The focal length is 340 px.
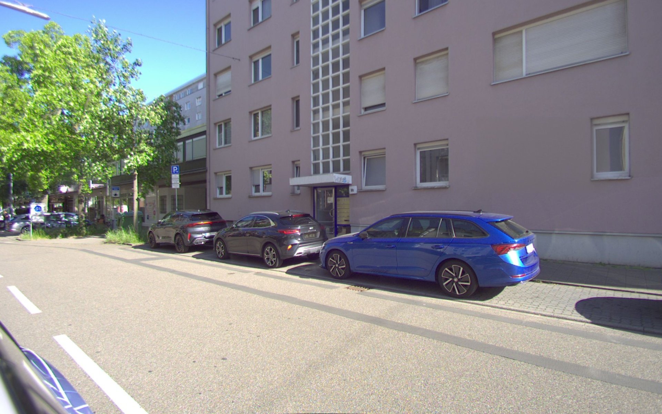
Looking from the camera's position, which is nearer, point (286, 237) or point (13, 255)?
point (286, 237)

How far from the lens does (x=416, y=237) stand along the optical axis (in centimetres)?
645

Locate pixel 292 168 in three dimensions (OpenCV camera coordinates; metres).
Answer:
(-1.49, -1.62, 15.25)

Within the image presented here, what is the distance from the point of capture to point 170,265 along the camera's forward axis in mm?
10121

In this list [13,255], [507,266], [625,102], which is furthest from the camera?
[13,255]

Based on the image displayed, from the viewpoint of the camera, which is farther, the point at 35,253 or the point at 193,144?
the point at 193,144

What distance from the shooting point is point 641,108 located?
7584 mm

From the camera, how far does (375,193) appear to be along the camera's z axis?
12214mm

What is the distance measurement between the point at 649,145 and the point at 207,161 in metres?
22.9

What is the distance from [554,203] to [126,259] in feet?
42.2

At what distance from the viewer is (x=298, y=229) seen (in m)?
9.18

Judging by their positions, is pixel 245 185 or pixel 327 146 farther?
pixel 245 185

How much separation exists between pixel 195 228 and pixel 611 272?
1211 cm

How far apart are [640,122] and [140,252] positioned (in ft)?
52.6

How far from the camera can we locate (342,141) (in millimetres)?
16017

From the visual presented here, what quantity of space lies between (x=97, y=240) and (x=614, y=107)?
22.9 m

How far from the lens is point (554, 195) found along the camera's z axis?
28.5 feet

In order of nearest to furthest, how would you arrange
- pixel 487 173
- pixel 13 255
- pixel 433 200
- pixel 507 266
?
pixel 507 266
pixel 487 173
pixel 433 200
pixel 13 255

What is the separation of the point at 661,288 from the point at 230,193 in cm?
1898

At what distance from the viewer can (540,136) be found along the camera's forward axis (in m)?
9.22

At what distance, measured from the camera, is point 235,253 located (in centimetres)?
1049

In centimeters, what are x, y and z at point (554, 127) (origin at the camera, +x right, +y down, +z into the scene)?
(591, -196, 888)

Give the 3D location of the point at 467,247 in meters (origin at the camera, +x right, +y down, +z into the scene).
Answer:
(2.40, 0.68, 5.82)
